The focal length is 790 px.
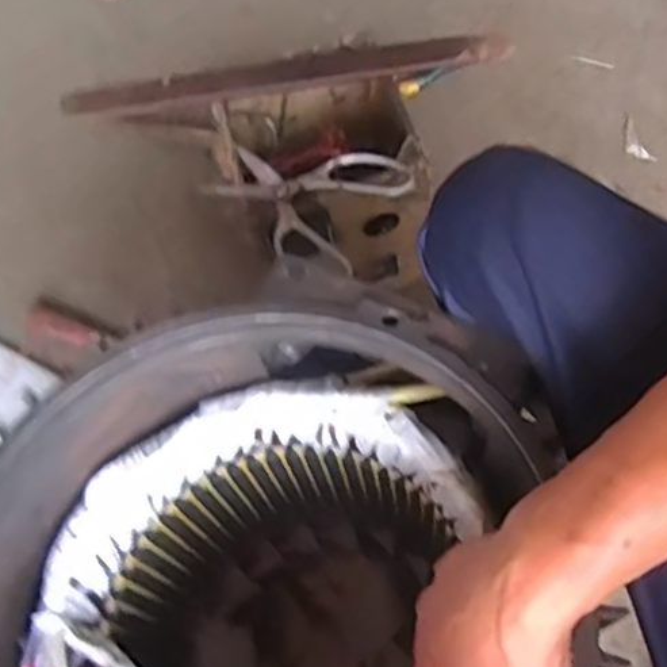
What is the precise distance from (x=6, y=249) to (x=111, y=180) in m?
0.16

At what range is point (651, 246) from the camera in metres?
0.42

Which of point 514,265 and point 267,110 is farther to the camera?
point 267,110

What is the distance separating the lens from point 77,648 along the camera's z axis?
49.9cm

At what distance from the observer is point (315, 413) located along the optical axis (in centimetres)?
54.3

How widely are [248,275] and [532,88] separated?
1.512 ft

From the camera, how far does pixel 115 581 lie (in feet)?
1.82

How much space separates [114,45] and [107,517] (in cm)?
87.6

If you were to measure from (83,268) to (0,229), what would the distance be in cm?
13.6

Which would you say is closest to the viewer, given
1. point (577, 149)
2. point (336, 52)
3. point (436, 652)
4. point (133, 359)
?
point (436, 652)

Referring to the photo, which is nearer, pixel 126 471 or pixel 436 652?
pixel 436 652

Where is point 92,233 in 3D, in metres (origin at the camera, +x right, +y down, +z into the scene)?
(-0.309, -0.131, 1.065)

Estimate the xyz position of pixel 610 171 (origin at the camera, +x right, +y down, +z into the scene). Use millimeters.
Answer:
(369, -216, 1014)

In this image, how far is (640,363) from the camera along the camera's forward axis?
16.20 inches

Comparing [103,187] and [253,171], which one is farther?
[103,187]

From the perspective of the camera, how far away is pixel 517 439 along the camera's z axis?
1.452ft

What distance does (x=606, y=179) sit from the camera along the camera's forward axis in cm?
101.4

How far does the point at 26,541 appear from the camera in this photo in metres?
0.50

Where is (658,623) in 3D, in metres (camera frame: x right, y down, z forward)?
(0.176, 0.157, 0.416)

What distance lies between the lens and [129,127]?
43.45 inches

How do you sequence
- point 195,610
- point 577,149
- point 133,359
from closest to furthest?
point 133,359 → point 195,610 → point 577,149

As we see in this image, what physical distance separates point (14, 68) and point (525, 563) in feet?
3.67

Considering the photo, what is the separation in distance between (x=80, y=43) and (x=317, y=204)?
0.65 metres
